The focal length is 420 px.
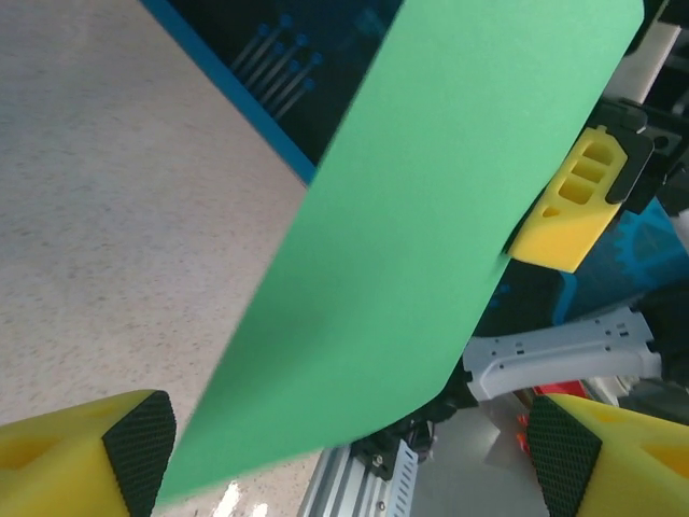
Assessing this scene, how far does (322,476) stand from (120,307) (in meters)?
0.29

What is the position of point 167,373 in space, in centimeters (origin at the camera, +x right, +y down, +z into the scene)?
(-17.1, 11.1, 40.2)

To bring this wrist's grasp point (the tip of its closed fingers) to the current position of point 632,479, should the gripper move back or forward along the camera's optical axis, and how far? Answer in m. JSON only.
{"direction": "back", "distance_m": 0.033}

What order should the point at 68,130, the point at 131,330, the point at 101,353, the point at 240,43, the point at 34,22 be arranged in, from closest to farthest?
the point at 101,353 → the point at 131,330 → the point at 68,130 → the point at 34,22 → the point at 240,43

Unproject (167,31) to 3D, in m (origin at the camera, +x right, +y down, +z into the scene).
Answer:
(-0.278, -0.355, 0.652)

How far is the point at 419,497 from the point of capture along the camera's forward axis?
563 millimetres

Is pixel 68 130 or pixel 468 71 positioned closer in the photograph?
pixel 468 71

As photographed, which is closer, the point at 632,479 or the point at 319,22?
the point at 632,479

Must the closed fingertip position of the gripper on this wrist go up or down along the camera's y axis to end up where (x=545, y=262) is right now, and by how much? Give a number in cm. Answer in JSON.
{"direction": "up", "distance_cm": 3.3}

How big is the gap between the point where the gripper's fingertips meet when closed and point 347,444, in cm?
46.9

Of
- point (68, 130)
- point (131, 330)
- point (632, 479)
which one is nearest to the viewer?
point (632, 479)

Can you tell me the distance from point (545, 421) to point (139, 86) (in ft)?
2.03

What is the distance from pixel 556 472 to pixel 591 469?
13 millimetres

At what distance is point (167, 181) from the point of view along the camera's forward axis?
510 mm

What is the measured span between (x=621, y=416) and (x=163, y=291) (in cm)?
43.7

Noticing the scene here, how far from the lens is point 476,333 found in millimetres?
883

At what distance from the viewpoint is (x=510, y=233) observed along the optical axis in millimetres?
151

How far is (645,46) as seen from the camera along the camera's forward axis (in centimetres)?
16.6

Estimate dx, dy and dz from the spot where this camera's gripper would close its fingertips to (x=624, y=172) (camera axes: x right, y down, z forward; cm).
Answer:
(10.4, -6.6, 6.2)

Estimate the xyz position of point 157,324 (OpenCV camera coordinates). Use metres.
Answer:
(-0.187, 0.067, 0.419)

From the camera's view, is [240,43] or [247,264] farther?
[240,43]

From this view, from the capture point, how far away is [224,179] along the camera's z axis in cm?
58.6

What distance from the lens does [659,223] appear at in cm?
66.8

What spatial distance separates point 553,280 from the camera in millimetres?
776

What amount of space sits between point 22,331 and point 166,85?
39.6 centimetres

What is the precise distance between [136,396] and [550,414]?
0.08m

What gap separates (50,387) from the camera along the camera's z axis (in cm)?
33.0
